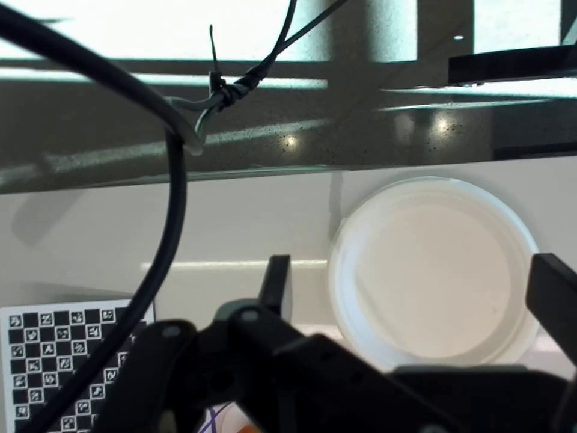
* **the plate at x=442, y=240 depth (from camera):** 46.3 cm
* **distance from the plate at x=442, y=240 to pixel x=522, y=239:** 8.0 cm
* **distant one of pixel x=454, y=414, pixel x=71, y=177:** Pixel x=71, y=177
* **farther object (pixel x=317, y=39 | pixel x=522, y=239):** Pixel x=317, y=39
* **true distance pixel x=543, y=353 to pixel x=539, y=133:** 93.0 cm
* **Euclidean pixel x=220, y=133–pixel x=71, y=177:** 66.6 cm
